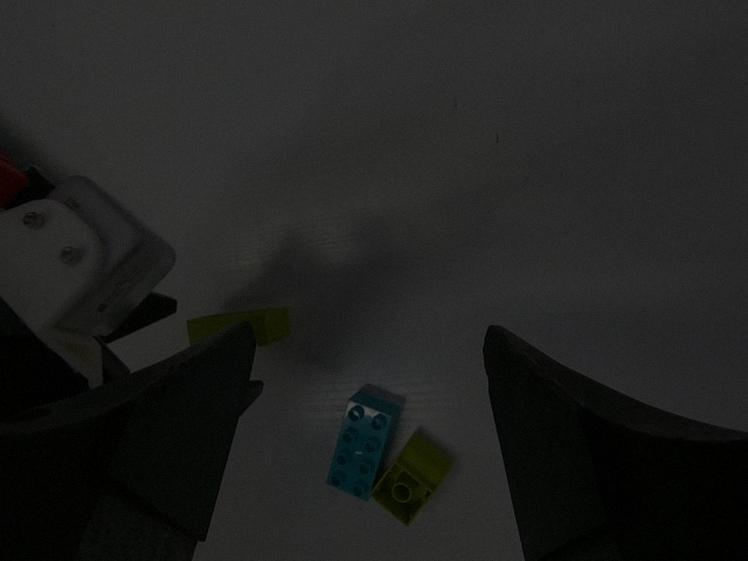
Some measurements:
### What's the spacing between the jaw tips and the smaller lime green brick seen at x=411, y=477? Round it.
7 inches

